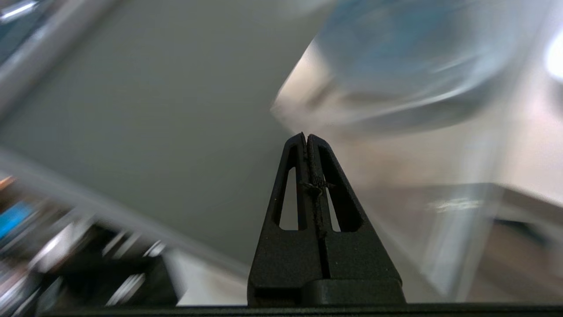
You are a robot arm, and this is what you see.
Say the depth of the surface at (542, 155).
It's 40.7 cm away.
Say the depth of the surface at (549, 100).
It's 41.3 cm away.
